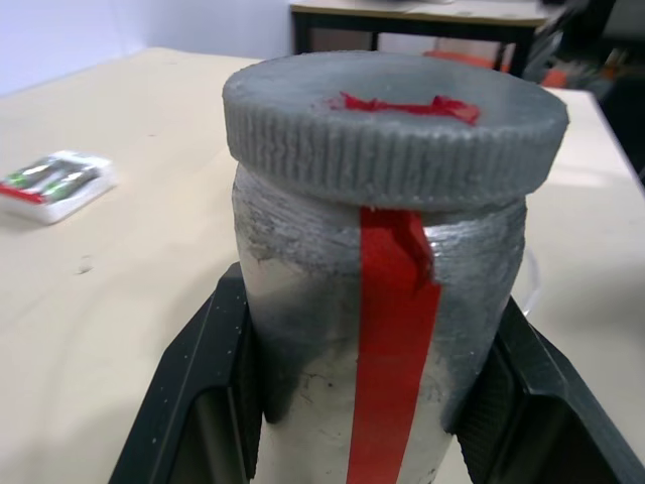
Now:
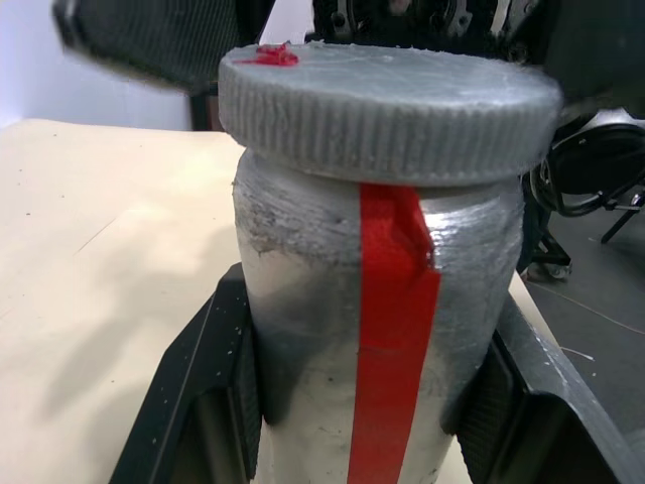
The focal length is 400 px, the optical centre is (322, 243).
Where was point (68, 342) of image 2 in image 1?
[204, 254]
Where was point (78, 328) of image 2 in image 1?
[212, 242]
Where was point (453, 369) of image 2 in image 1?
on the gripper
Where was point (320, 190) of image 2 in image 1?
moved
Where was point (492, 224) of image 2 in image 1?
moved
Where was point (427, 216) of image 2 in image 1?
moved
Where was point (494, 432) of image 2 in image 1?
on the gripper
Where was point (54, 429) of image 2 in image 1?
hidden
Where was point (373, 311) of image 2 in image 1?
moved
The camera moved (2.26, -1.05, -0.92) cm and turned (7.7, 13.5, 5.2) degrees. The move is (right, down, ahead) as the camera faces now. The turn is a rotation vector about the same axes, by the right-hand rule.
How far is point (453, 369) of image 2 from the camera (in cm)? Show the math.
Match in image 1: it moves with the camera, so can't triangulate
Depth by eye ≈ 6.1 cm
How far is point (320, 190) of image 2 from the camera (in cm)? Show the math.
Match in image 1: it moved, so can't triangulate
Depth by eye ≈ 5.4 cm
